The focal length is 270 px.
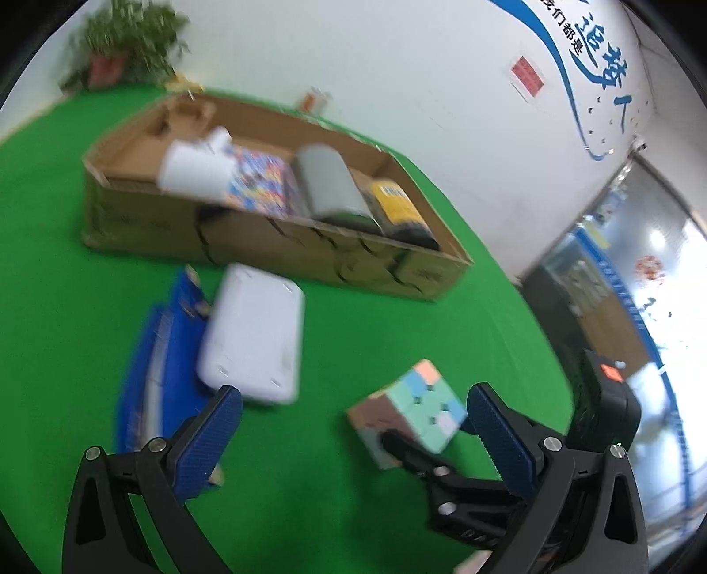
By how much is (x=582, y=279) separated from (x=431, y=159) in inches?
78.07

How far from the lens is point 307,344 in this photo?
22.7cm

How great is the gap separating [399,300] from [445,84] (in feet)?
3.65

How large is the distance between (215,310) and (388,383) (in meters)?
0.16

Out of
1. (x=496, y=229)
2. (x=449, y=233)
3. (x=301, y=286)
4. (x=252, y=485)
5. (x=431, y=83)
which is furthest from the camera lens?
(x=496, y=229)

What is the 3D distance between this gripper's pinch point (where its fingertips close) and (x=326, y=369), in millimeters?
94

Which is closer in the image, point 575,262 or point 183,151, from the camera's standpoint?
point 183,151

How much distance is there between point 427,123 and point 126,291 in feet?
4.12

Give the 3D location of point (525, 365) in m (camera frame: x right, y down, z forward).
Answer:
(0.317, 0.108, 0.421)

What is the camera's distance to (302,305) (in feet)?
0.82

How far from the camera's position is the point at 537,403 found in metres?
0.37

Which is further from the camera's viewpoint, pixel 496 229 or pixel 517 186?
pixel 496 229

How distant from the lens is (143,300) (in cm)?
16.9

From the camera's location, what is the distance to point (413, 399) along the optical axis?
175 mm

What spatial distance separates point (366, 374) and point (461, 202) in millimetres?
1504

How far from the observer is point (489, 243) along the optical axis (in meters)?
1.84

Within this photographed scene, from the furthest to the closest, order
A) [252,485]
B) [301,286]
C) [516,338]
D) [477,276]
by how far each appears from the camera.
1. [477,276]
2. [516,338]
3. [301,286]
4. [252,485]

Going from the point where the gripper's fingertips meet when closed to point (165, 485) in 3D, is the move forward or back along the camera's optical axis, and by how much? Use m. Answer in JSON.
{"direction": "back", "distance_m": 0.085}

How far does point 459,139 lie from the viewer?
3.524ft

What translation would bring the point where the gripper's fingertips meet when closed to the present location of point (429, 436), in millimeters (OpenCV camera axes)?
(51, 51, 31)

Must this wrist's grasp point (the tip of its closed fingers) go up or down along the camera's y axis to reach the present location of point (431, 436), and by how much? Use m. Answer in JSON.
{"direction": "down", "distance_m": 0.051}

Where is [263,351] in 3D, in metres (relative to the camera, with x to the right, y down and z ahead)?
(-0.062, 0.031, 0.178)

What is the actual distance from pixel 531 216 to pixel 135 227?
7.406ft

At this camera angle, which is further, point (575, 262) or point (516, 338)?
point (575, 262)

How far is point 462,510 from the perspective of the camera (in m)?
0.10

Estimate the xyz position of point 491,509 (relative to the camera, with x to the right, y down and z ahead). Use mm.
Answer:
(72, 106, 99)

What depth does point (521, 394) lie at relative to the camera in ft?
1.17
